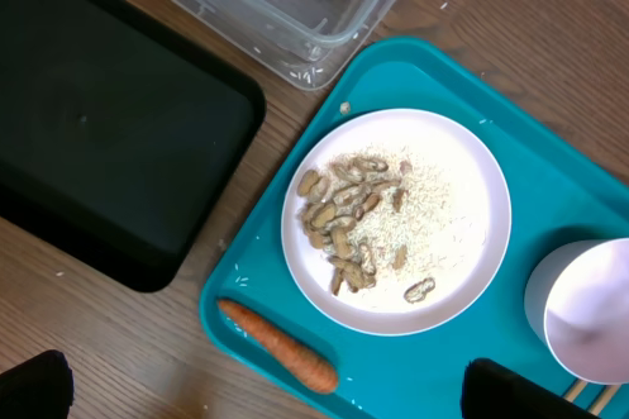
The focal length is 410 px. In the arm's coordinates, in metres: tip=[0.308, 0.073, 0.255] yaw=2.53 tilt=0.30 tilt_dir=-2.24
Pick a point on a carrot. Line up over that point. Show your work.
Carrot: at (301, 361)
Going straight down, the gripper lands at: (262, 222)
Error right in the picture ≈ 0.033 m
Error up in the picture ≈ -0.117 m
Picture right, in the arm's axes = (cos(yaw), sin(yaw)) = (cos(2.53), sin(2.53)) = (-0.819, 0.574)
Picture up, in the arm's axes = (-sin(yaw), cos(yaw)) = (-0.574, -0.819)
Move = error right × picture right + error up × picture up = 0.033 × (-0.819, 0.574) + (-0.117) × (-0.574, -0.819) = (0.040, 0.115) m
Target = tip + move = (0.308, 0.073) + (0.040, 0.115) = (0.348, 0.188) m
Length of the move = √(0.040² + 0.115²) = 0.122 m
Lined up before the move (within 0.02 m)? 0.122 ≥ 0.02, so no
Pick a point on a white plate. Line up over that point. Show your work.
White plate: at (406, 127)
Going straight down, the gripper lands at: (262, 222)
Error right in the picture ≈ 0.116 m
Error up in the picture ≈ 0.079 m
Picture right, in the arm's axes = (cos(yaw), sin(yaw)) = (cos(2.53), sin(2.53)) = (-0.819, 0.574)
Picture up, in the arm's axes = (-sin(yaw), cos(yaw)) = (-0.574, -0.819)
Move = error right × picture right + error up × picture up = 0.116 × (-0.819, 0.574) + 0.079 × (-0.574, -0.819) = (-0.140, 0.002) m
Target = tip + move = (0.308, 0.073) + (-0.140, 0.002) = (0.168, 0.075) m
Length of the move = √((-0.140)² + 0.002²) = 0.140 m
Lined up before the move (within 0.02 m)? 0.140 ≥ 0.02, so no
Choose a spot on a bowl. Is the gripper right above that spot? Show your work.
Bowl: at (597, 301)
Going straight down, the gripper lands at: (262, 222)
Error right in the picture ≈ 0.293 m
Error up in the picture ≈ -0.068 m
Picture right, in the arm's axes = (cos(yaw), sin(yaw)) = (cos(2.53), sin(2.53)) = (-0.819, 0.574)
Picture up, in the arm's axes = (-sin(yaw), cos(yaw)) = (-0.574, -0.819)
Move = error right × picture right + error up × picture up = 0.293 × (-0.819, 0.574) + (-0.068) × (-0.574, -0.819) = (-0.201, 0.224) m
Target = tip + move = (0.308, 0.073) + (-0.201, 0.224) = (0.107, 0.297) m
Length of the move = √((-0.201)² + 0.224²) = 0.301 m
Lined up (within 0.02 m)? 0.301 ≥ 0.02, so no
